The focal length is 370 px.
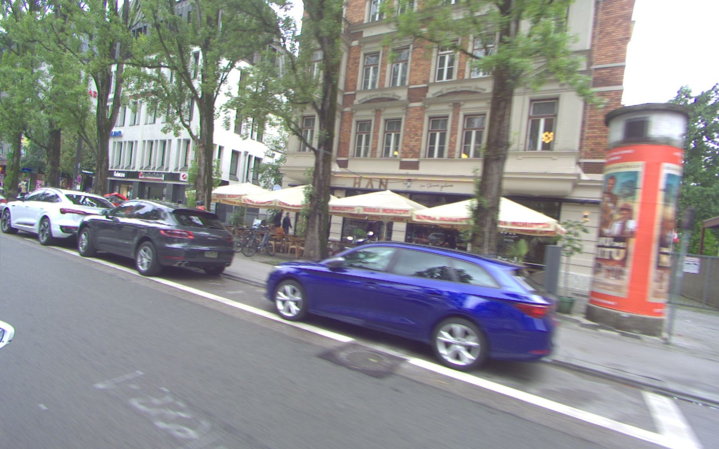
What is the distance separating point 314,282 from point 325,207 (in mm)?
6954

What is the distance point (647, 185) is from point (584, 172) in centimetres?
747

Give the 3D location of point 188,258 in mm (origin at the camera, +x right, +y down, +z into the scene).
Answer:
(-3643, 492, 7781)

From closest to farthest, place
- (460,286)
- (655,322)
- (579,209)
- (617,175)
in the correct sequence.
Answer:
(460,286)
(655,322)
(617,175)
(579,209)

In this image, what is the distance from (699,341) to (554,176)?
7281 mm

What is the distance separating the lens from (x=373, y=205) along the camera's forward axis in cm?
1240

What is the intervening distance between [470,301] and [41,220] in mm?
12169

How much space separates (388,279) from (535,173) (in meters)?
11.4

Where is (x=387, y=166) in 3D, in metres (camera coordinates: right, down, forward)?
(1.35, -3.42, 19.23)

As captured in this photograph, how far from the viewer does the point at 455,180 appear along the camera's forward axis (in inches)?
679

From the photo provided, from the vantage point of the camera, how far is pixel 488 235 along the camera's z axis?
9244mm

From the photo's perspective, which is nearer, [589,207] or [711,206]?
[589,207]

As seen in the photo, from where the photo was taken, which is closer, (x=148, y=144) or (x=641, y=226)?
(x=641, y=226)

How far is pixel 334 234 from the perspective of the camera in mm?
20784

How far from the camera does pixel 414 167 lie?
60.5 feet

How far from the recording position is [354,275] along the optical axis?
17.5 ft

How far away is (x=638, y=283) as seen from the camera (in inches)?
306

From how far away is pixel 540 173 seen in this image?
14062 mm

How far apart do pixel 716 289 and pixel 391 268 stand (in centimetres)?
1738

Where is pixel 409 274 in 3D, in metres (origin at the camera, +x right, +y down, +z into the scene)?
(0.64, 0.51, 4.90)

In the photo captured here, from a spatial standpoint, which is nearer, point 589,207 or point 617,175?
point 617,175

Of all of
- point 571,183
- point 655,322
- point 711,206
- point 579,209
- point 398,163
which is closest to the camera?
point 655,322

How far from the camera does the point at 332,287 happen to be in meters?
5.42
